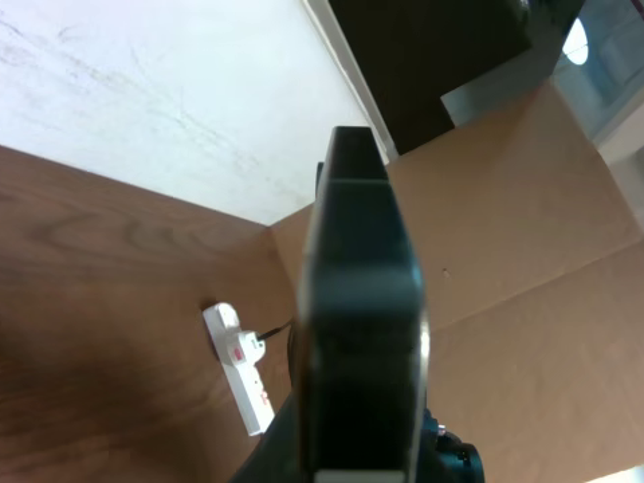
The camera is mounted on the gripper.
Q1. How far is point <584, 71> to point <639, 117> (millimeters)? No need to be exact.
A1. 707

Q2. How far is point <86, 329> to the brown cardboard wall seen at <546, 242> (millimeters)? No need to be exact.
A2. 863

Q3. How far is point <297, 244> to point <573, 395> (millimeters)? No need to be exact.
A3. 721

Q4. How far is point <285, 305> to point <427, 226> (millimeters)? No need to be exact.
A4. 381

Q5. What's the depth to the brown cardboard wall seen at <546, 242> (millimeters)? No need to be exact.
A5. 915

